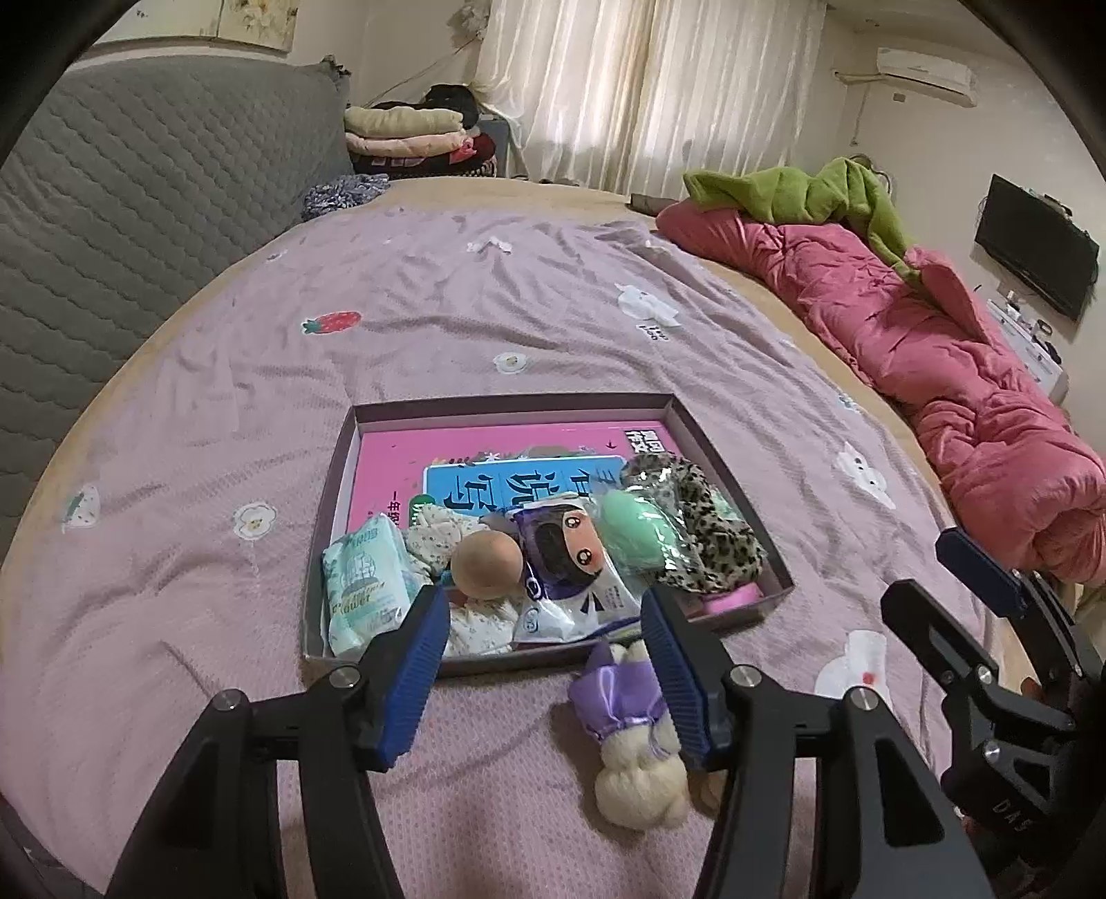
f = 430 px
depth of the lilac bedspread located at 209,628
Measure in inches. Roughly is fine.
8 in
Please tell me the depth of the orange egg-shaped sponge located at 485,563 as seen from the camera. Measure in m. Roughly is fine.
0.22 m
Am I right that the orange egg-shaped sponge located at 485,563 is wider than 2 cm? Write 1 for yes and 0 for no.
1
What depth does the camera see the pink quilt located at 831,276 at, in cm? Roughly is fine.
68 cm
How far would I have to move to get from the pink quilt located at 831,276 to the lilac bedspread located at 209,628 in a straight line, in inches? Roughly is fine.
43 in
